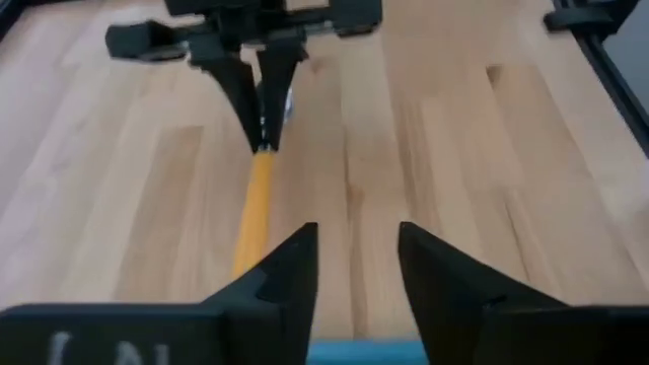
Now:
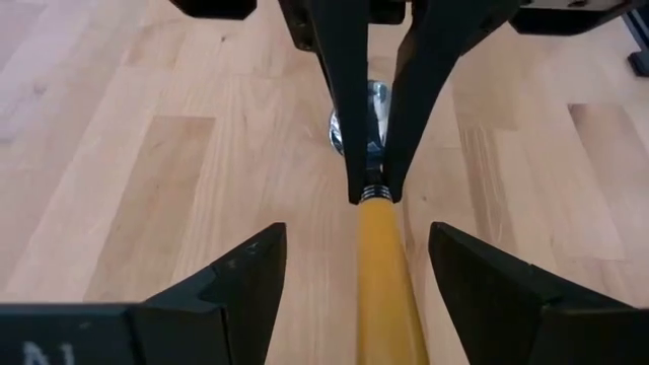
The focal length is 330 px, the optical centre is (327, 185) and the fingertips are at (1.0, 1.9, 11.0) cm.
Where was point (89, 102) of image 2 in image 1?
[115, 130]
